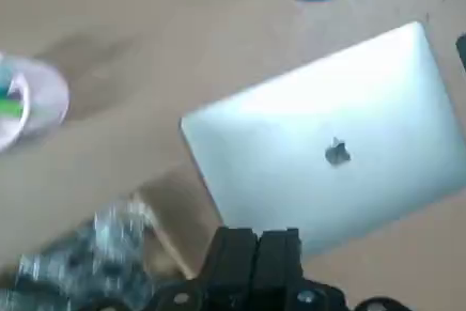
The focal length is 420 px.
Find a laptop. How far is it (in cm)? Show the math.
Pixel: (342, 144)
Endpoints: (214, 199), (450, 102)
Apparent size = sqrt((450 - 214)^2 + (199 - 102)^2) = 255 px
Physical size: about 30.7 cm
Depth = focal length * physical size / apparent size = 420 * 30.7 / 255 = 50.6 cm
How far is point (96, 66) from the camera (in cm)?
46.3
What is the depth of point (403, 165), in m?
0.50
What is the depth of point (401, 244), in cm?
51.3
